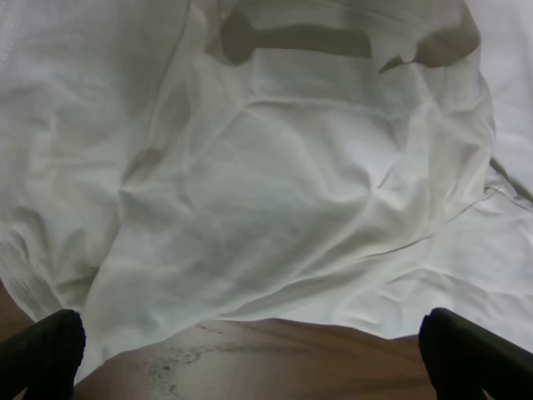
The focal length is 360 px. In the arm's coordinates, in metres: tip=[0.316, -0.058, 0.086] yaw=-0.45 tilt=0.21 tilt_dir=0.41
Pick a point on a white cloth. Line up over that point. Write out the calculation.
White cloth: pixel (212, 157)
Spot straight below the gripper: (227, 217)
Gap right in the image ≈ -0.007 m
Gap up in the image ≈ 0.030 m
Image right, in the arm's axes = (cos(yaw), sin(yaw)) = (cos(-0.45), sin(-0.45)) = (0.900, -0.435)
Image up, in the arm's axes = (-sin(yaw), cos(yaw)) = (0.435, 0.900)
Move = gap right × image right + gap up × image up = -0.007 × (0.900, -0.435) + 0.030 × (0.435, 0.900) = (0.007, 0.030) m
Target = tip + move = (0.316, -0.058) + (0.007, 0.030) = (0.323, -0.028) m
Distance to move = √(0.007² + 0.030²) = 0.031 m
Lined up already (within 0.02 m)? 0.031 ≥ 0.02, so no
